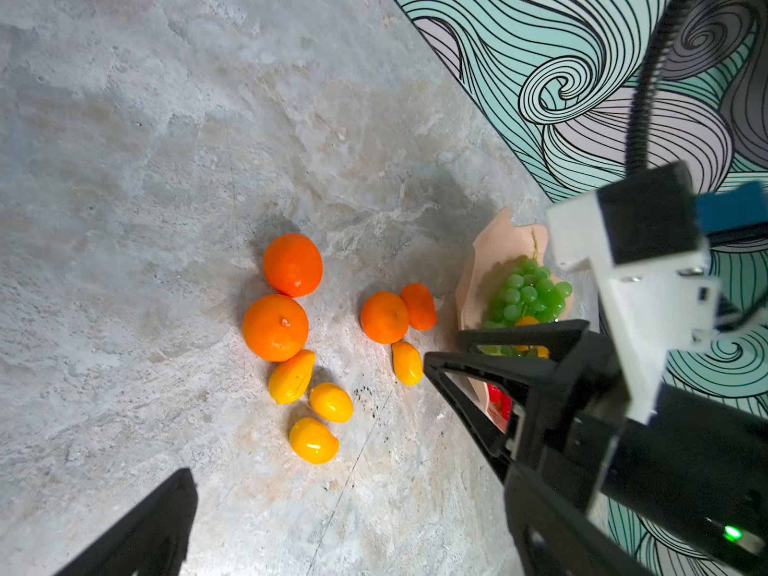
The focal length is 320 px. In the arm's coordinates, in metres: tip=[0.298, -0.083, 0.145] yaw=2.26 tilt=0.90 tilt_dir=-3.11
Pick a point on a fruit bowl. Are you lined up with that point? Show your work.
Fruit bowl: at (504, 243)
Going straight down, the gripper lands at: (211, 422)
Offset right in the picture ≈ 0.317 m
Offset up in the picture ≈ 0.168 m
Picture right, in the arm's axes = (cos(yaw), sin(yaw)) = (cos(2.26), sin(2.26)) = (-0.636, 0.772)
Picture up, in the arm's axes = (-sin(yaw), cos(yaw)) = (-0.772, -0.636)
Move = offset right × picture right + offset up × picture up = 0.317 × (-0.636, 0.772) + 0.168 × (-0.772, -0.636) = (-0.331, 0.138) m
New position = tip + move = (0.298, -0.083) + (-0.331, 0.138) = (-0.033, 0.055) m
Length of the move = √((-0.331)² + 0.138²) = 0.359 m
Lined up (within 0.02 m)? 0.359 ≥ 0.02, so no
